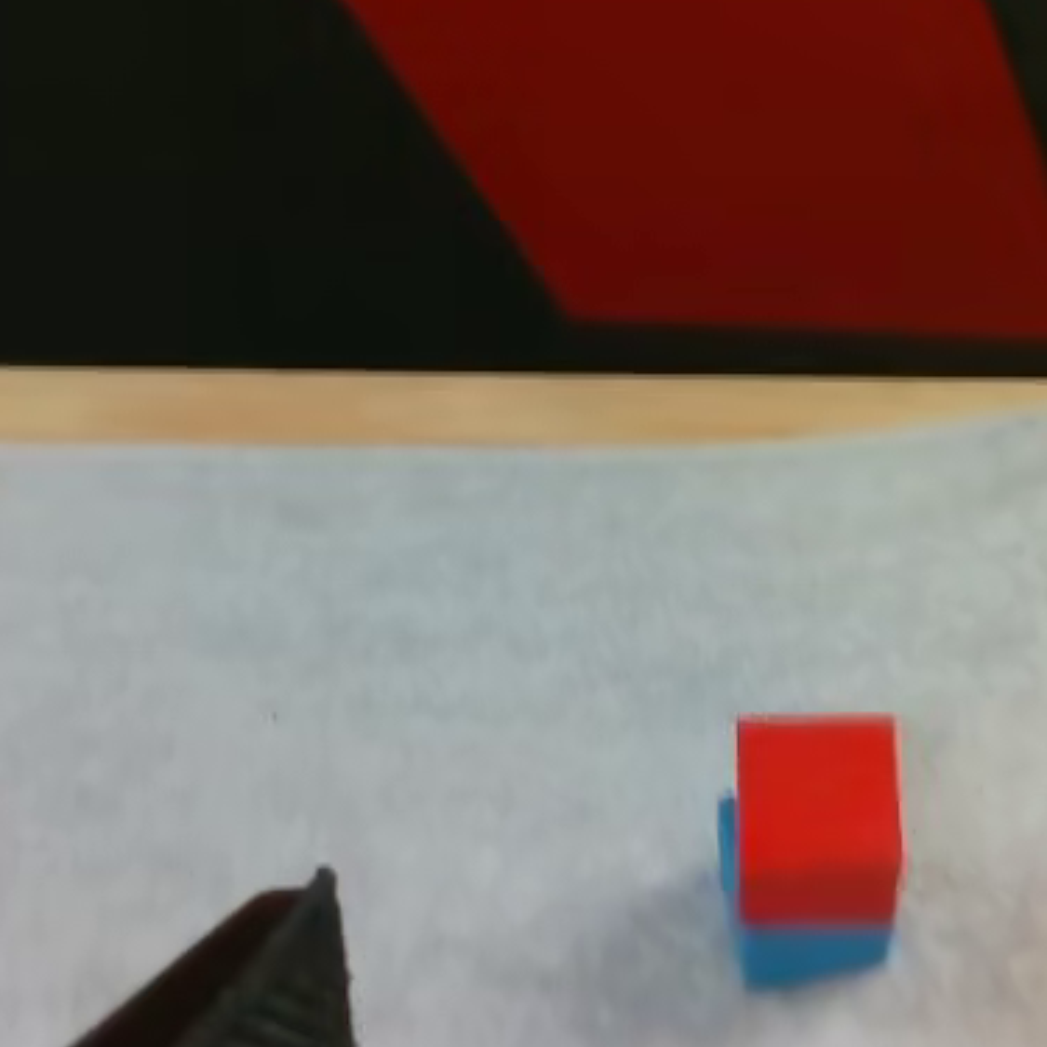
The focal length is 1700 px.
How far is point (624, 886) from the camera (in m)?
0.47
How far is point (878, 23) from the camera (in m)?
0.82
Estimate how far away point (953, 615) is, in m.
0.52
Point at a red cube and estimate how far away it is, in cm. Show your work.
Location: (819, 852)
Opposite edges: (819, 718), (819, 922)
Apparent size = 922 - 718 = 204 px
Real size ≈ 5.0 cm
Depth = focal length · real size / apparent size = 1700 · 5.0 / 204 = 41.7 cm
